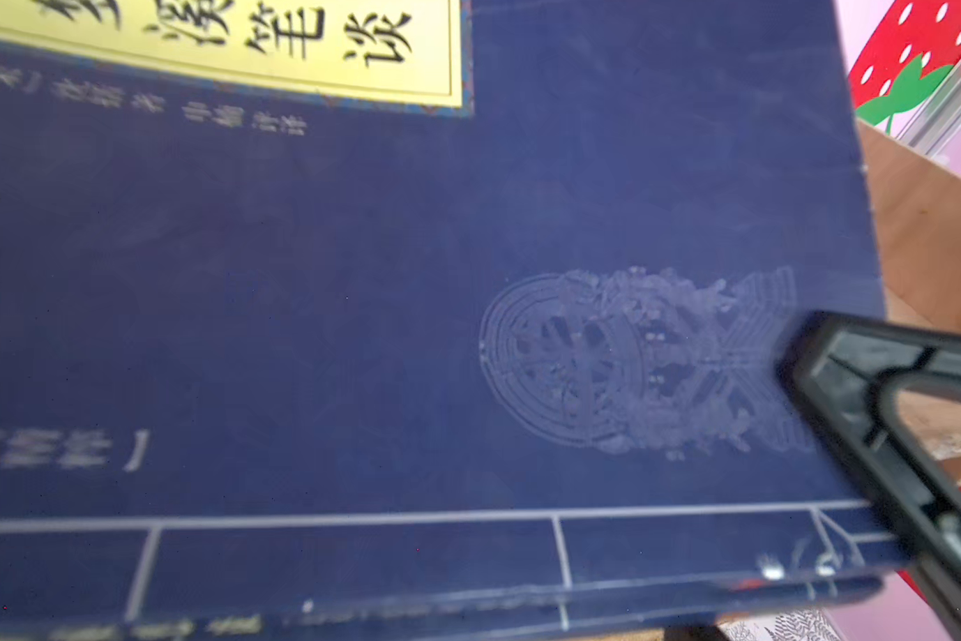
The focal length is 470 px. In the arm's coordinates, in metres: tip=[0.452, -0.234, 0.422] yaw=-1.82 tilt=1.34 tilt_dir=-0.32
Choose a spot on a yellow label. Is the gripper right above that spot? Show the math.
Yellow label: at (363, 39)
Spot straight below the gripper: (490, 624)
Error right in the picture ≈ -0.051 m
Error up in the picture ≈ 0.087 m
Picture right, in the arm's axes = (cos(yaw), sin(yaw)) = (cos(-1.82), sin(-1.82)) = (-0.247, -0.969)
Picture up, in the arm's axes = (-sin(yaw), cos(yaw)) = (0.969, -0.247)
Move = error right × picture right + error up × picture up = -0.051 × (-0.247, -0.969) + 0.087 × (0.969, -0.247) = (0.097, 0.028) m
New position = tip + move = (0.452, -0.234) + (0.097, 0.028) = (0.549, -0.206) m
Length of the move = √(0.097² + 0.028²) = 0.101 m
Lined up (within 0.02 m)? 0.101 ≥ 0.02, so no
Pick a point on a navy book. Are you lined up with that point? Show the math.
Navy book: at (349, 236)
Spot straight below the gripper: (490, 624)
Error right in the picture ≈ -0.042 m
Error up in the picture ≈ 0.044 m
Picture right, in the arm's axes = (cos(yaw), sin(yaw)) = (cos(-1.82), sin(-1.82)) = (-0.247, -0.969)
Picture up, in the arm's axes = (-sin(yaw), cos(yaw)) = (0.969, -0.247)
Move = error right × picture right + error up × picture up = -0.042 × (-0.247, -0.969) + 0.044 × (0.969, -0.247) = (0.053, 0.030) m
New position = tip + move = (0.452, -0.234) + (0.053, 0.030) = (0.505, -0.204) m
Length of the move = √(0.053² + 0.030²) = 0.061 m
Lined up (within 0.02 m)? 0.061 ≥ 0.02, so no
